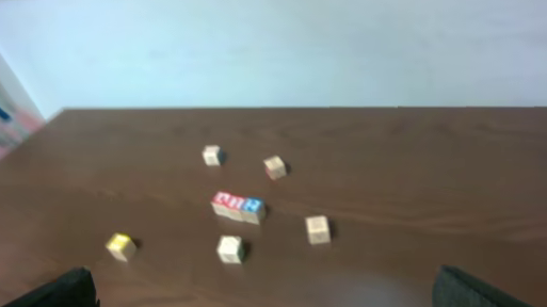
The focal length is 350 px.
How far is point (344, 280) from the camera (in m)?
0.48
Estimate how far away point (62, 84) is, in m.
1.18
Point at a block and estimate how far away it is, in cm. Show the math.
Pixel: (119, 245)
Opposite edges: (111, 237), (130, 256)
Size in the image = sqrt((130 - 111)**2 + (256 - 237)**2) = 27 px
True size ~ 4.6 cm
Distance = focal length * true size / size in the image = 350 * 4.6 / 27 = 59.6 cm
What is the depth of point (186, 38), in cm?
88.9
